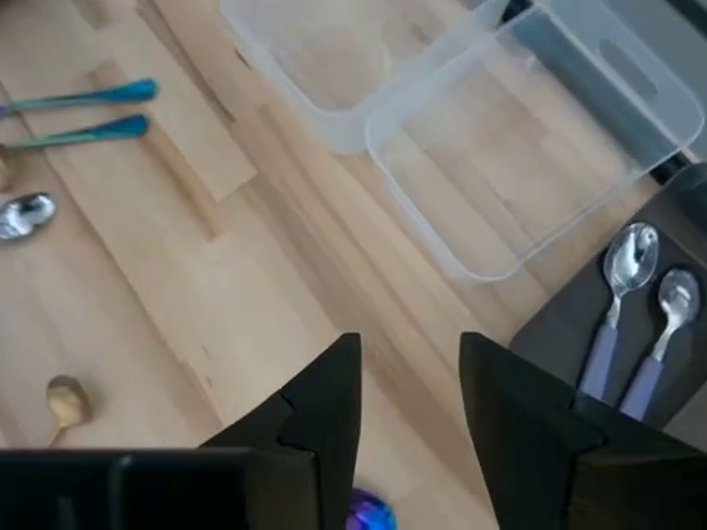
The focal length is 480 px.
Does the shiny silver spoon at (x=678, y=296) appear somewhere other than left of the photo's centre?
yes
If x runs from the photo's left edge rightward, is the gold spoon at (x=67, y=396)'s x minus the shiny silver spoon at (x=678, y=296)'s x negative?
yes
